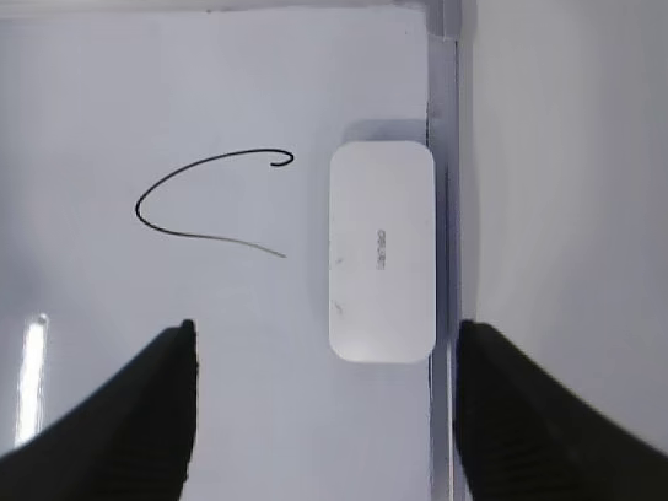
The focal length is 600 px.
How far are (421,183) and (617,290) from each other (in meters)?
0.137

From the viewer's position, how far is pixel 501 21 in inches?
15.13

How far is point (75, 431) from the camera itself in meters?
0.080

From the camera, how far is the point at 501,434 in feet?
0.311

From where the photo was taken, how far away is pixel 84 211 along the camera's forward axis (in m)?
0.398

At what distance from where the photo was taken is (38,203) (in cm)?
40.2

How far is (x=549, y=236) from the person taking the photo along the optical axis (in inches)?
14.70

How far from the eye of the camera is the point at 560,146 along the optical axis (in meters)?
0.376

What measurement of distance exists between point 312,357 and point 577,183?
196 millimetres

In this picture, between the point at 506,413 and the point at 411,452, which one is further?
the point at 411,452

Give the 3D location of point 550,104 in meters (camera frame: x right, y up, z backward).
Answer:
(0.136, 0.091, -0.378)

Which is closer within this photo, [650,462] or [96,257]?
[650,462]

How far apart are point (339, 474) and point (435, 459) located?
59 mm

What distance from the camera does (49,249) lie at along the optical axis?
39.9cm

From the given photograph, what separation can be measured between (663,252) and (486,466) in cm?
31.8

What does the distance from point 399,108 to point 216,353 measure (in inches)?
7.62

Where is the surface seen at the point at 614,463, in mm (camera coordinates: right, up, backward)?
(34, -26, -74)

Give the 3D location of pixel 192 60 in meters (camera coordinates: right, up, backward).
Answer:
(-0.094, 0.126, -0.397)

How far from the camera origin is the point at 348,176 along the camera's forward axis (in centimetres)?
35.3

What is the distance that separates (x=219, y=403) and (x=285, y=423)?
4.4cm
